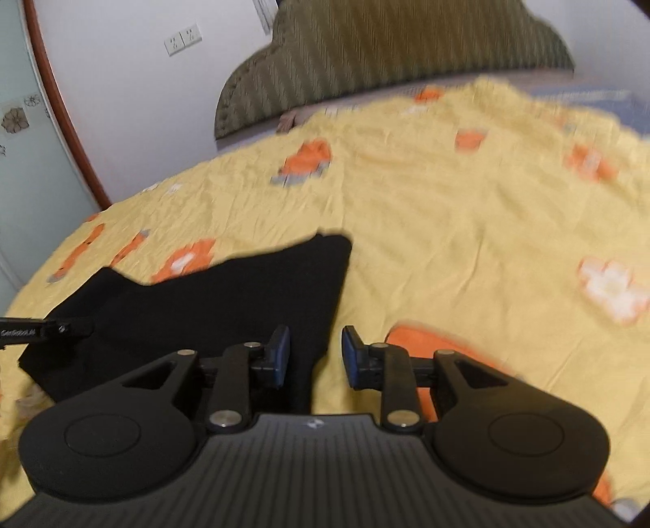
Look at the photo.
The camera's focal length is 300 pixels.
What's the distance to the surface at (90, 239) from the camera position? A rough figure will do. 59 centimeters
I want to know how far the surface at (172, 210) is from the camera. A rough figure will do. 51 centimeters
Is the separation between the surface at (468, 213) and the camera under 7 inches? No
